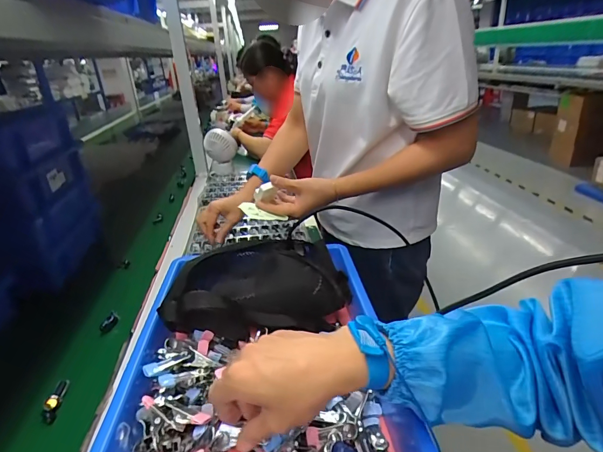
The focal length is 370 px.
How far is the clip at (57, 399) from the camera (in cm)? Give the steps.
Endpoints: (63, 379), (44, 423)
True span ≈ 5.8 cm
Apparent span = sqrt((63 - 44)^2 + (423 - 379)^2) = 48 px
Depth = focal length * true span / apparent span = 370 * 5.8 / 48 = 44.7 cm
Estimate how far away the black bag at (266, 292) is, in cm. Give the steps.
Endpoints: (157, 309), (348, 284)
True span ≈ 28.1 cm
Apparent span = sqrt((348 - 157)^2 + (309 - 284)^2) = 193 px
Depth = focal length * true span / apparent span = 370 * 28.1 / 193 = 53.9 cm
